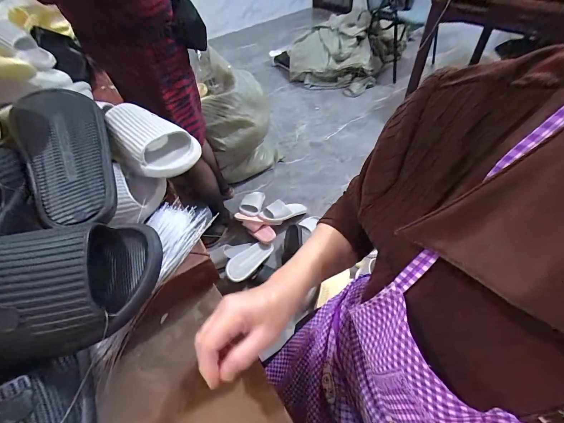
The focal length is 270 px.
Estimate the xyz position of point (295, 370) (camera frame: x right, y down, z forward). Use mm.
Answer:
(24, 295, 507)

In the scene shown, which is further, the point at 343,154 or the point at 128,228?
the point at 343,154

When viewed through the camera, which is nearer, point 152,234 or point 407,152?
point 407,152

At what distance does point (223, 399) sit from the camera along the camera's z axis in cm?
32.1

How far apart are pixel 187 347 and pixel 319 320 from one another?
0.804 feet

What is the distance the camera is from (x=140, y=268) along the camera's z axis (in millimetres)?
278

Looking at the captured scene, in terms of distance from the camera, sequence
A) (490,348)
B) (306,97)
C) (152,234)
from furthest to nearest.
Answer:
(306,97)
(152,234)
(490,348)

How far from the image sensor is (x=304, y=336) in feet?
1.694

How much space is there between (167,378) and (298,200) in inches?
53.01

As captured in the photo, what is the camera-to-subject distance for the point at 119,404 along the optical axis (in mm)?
312

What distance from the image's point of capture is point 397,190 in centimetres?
22.1

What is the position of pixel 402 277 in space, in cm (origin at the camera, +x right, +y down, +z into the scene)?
(9.2, 5.0, 20.8)

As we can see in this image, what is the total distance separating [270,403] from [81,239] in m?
0.264

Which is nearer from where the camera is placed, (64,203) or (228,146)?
(64,203)

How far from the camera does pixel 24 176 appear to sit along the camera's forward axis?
33.6 cm

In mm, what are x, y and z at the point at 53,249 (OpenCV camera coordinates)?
(-207, 34, 246)

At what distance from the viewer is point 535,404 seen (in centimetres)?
16.7

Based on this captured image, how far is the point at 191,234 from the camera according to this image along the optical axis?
38.7 cm

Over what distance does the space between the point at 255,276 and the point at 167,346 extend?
0.892m

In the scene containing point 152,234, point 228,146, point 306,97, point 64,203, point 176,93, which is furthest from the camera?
point 306,97

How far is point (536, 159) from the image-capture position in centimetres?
14.5

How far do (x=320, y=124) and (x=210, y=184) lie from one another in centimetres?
119.6

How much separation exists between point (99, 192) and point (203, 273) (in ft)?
0.538
